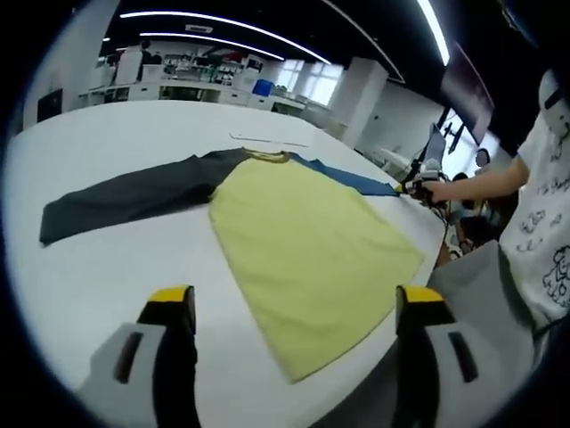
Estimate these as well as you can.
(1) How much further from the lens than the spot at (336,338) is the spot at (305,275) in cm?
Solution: 5.7 centimetres
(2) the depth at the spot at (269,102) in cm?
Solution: 235.4 centimetres
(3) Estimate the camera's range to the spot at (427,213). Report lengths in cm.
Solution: 64.5 centimetres
